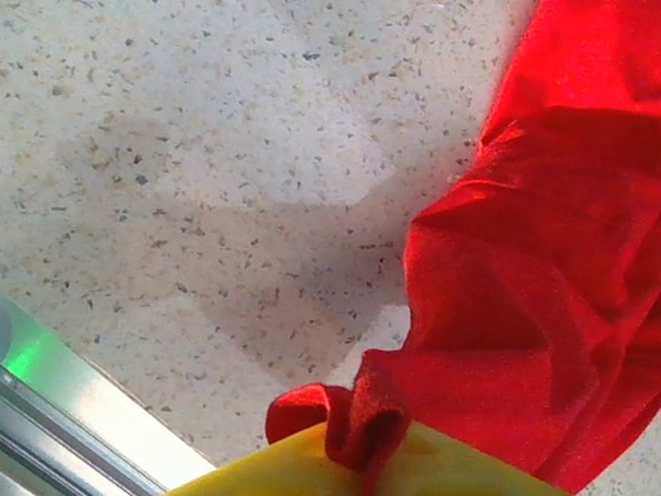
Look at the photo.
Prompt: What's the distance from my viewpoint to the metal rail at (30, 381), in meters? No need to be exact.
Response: 0.22

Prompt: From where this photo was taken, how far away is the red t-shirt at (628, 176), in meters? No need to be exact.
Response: 0.23

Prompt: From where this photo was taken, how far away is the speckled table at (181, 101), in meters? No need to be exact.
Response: 0.21

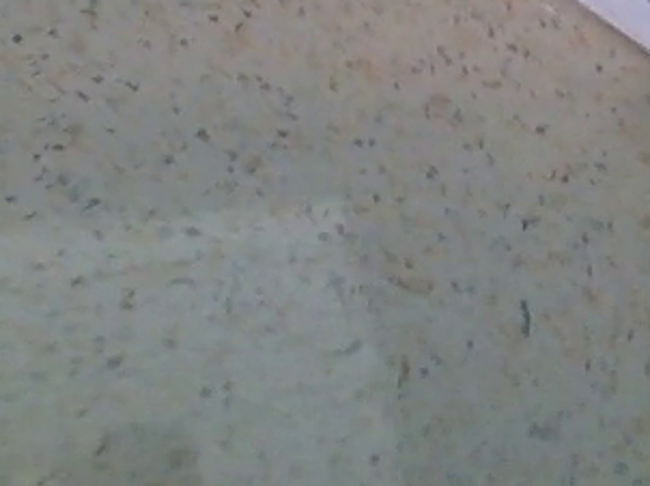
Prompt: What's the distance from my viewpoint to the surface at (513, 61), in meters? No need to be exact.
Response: 0.23

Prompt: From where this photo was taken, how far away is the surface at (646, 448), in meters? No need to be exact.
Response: 0.20

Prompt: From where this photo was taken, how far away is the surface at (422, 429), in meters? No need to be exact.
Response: 0.19

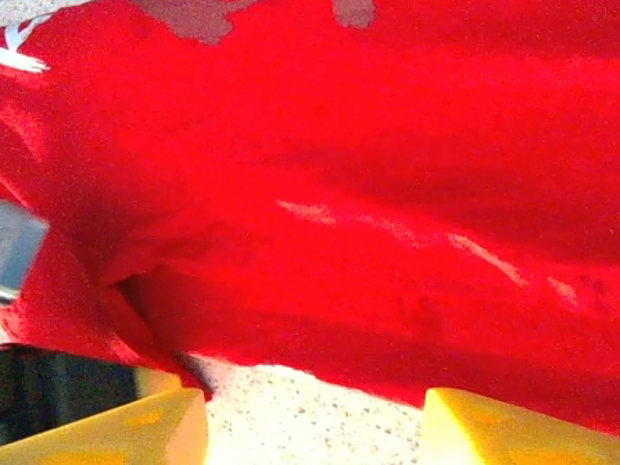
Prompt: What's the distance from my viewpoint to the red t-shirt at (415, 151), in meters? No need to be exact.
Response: 0.20

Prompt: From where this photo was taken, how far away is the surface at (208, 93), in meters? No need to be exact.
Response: 0.23

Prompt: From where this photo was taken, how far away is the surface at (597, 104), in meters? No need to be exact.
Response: 0.17

